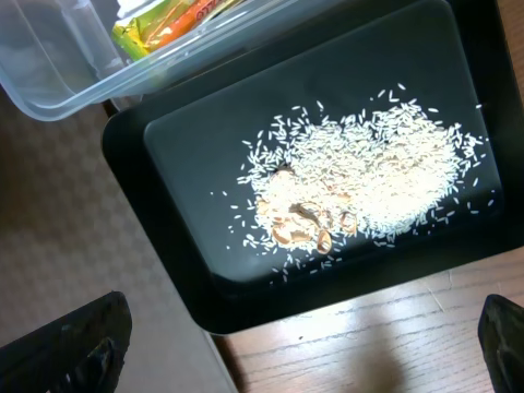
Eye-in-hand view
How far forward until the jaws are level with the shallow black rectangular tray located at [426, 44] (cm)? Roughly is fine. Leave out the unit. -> 19
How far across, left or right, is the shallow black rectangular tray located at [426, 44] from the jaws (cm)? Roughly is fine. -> right by 9
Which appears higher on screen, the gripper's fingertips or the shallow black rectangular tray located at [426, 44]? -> the shallow black rectangular tray located at [426, 44]
